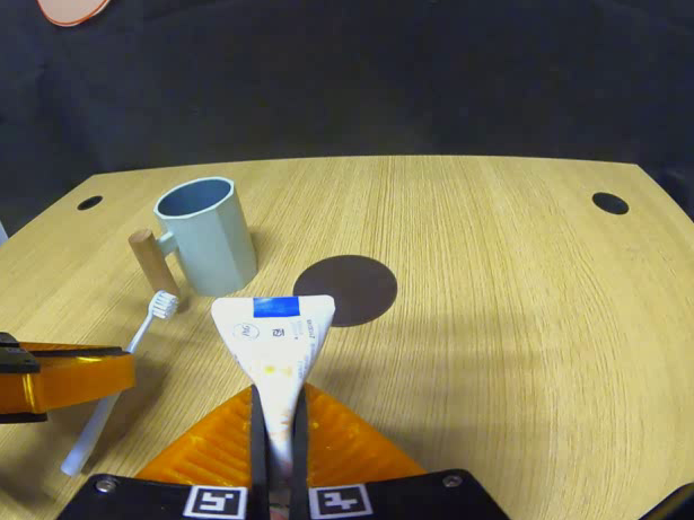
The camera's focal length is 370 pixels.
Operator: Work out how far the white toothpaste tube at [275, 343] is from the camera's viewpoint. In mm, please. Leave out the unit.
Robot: 137
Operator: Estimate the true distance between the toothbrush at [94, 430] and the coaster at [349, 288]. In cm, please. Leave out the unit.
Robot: 24.7
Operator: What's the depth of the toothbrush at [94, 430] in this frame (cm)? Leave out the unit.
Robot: 17.7
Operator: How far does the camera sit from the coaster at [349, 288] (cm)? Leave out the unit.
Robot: 32.1
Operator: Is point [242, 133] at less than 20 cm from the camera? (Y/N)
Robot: N
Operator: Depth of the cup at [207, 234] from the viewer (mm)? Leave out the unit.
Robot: 286
